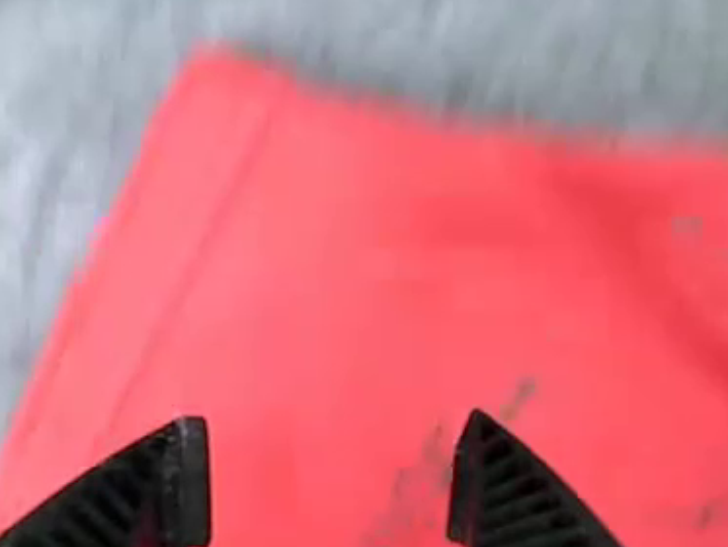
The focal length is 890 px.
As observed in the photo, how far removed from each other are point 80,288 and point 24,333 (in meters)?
0.02

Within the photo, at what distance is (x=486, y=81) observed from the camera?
0.18 metres

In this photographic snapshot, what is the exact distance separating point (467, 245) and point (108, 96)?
3.15 inches

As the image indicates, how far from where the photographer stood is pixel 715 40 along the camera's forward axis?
0.19 meters

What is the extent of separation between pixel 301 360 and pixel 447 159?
0.174 ft

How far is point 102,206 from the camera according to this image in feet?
0.61

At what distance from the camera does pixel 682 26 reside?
185 mm

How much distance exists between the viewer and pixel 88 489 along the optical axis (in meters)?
0.11

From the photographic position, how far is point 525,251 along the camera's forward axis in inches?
7.47

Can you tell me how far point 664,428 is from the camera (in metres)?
0.20

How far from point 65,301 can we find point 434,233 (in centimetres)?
8.3

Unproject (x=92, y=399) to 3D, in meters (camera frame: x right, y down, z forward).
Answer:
(-0.062, 0.029, 0.197)

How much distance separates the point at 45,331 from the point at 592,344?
0.394 feet

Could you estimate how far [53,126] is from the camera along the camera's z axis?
0.583ft

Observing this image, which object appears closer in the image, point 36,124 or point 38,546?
point 38,546

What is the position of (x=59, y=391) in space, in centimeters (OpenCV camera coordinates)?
(-7.0, 2.7, 19.6)

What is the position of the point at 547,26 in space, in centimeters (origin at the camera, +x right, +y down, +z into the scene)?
(3.5, -4.8, 18.1)

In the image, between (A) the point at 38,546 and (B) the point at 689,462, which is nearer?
(A) the point at 38,546

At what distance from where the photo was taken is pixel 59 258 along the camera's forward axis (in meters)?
0.19

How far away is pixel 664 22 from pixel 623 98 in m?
0.02

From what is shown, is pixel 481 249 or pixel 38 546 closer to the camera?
pixel 38 546
